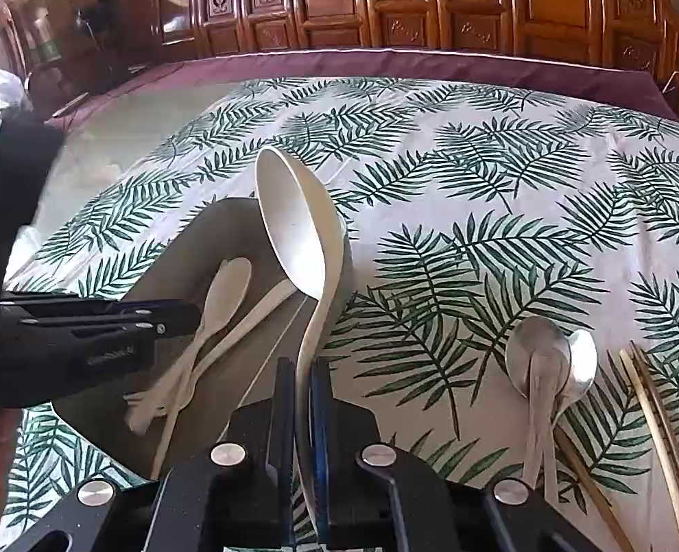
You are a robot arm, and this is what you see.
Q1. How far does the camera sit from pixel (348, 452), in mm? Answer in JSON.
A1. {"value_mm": 84}

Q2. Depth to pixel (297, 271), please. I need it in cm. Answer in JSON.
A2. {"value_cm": 16.6}

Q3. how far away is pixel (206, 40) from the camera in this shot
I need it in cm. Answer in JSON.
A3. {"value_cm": 141.8}

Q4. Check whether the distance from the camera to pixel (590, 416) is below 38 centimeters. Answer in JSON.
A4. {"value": true}

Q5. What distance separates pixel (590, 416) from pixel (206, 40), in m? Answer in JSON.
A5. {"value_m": 1.708}

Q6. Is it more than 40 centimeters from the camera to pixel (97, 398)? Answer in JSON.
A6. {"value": false}

